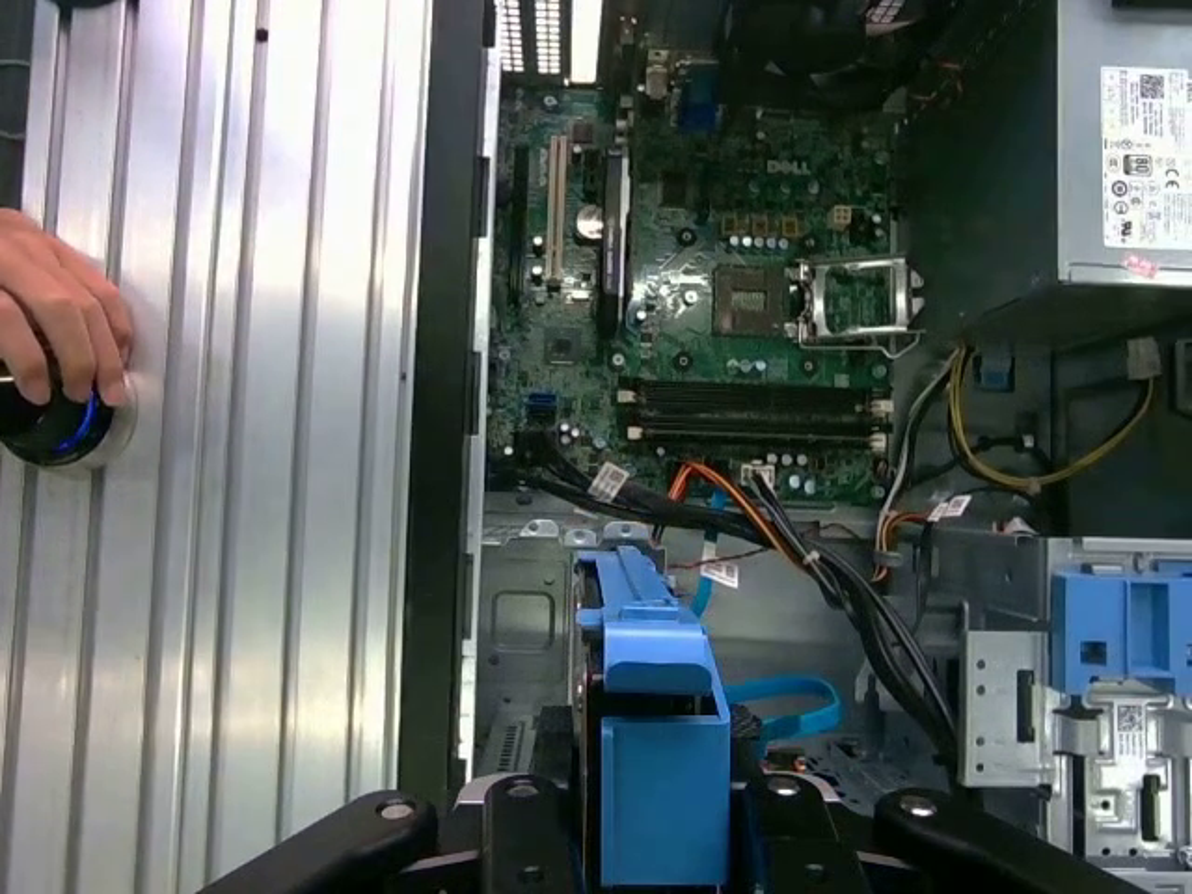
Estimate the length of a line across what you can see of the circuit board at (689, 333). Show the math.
Real span ≈ 19.8 cm
Edge pixels: (682, 456), (702, 133)
Span in the image = √((702 − 682)² + (456 − 133)²) = 324 px
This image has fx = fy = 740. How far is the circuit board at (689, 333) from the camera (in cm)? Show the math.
Depth = focal length × real span / span in the image = 740 × 19.8 / 324 = 45.2 cm
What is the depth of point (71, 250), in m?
0.42
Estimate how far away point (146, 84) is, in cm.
45.9
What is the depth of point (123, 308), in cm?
43.6
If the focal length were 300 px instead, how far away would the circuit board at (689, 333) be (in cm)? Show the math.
Depth = focal length × real span / span in the image = 300 × 19.8 / 324 = 18.3 cm
